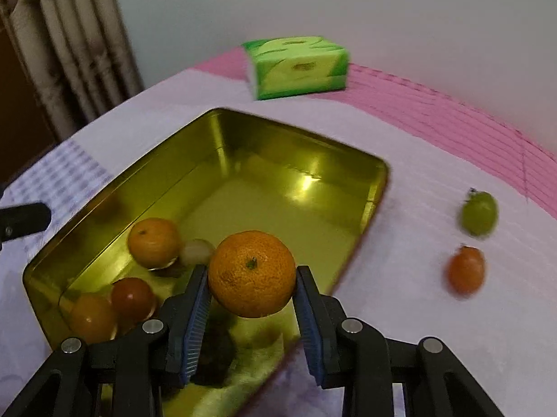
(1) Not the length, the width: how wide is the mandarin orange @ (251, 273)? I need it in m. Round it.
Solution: 0.03 metres.
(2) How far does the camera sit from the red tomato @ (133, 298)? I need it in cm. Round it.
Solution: 16 centimetres.
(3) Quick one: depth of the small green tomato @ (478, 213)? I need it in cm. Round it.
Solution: 17 centimetres.
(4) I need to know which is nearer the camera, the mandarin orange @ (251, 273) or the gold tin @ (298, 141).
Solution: The mandarin orange.
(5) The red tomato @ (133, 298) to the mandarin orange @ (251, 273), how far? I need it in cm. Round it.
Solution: 10 centimetres.
